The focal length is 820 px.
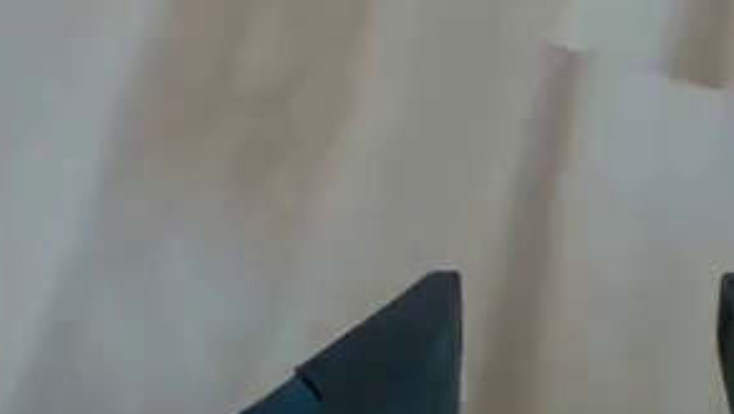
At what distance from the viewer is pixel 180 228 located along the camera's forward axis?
0.19 metres

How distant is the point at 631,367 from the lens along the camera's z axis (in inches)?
7.01

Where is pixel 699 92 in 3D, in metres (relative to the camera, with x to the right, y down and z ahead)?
(0.082, -0.028, 0.190)

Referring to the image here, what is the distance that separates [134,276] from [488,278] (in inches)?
2.98

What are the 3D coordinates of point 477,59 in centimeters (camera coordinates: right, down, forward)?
(2.7, -3.5, 19.3)

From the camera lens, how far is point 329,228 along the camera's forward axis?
18.7 cm

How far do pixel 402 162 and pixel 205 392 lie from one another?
0.06m

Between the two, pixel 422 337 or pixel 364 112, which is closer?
pixel 422 337

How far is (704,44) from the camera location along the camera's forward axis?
0.631ft

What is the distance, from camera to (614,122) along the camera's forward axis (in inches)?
7.45

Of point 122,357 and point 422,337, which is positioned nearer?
point 422,337

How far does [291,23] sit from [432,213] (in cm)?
5.6

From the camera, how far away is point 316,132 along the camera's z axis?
19.1cm

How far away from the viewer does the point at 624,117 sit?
18.9 cm

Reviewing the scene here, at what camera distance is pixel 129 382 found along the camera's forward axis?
182mm

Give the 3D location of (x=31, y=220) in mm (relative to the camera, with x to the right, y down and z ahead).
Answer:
(-70, 3, 189)

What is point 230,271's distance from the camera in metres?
0.19

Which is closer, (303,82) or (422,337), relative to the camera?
(422,337)

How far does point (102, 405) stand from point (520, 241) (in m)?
0.09

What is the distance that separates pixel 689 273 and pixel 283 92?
103mm
